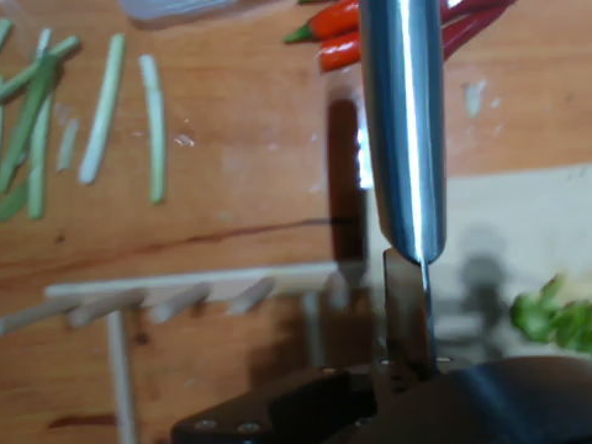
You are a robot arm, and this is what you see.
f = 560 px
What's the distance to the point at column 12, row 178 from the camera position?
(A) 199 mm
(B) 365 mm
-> (B) 365 mm
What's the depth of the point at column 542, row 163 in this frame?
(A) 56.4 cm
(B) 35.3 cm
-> (B) 35.3 cm
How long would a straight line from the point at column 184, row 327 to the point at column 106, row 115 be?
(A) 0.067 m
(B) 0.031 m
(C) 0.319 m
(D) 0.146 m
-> (D) 0.146 m
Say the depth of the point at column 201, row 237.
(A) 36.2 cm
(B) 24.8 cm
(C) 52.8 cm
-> (A) 36.2 cm
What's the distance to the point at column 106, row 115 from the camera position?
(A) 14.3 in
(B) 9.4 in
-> (A) 14.3 in
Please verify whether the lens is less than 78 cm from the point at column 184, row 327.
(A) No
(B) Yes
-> (B) Yes
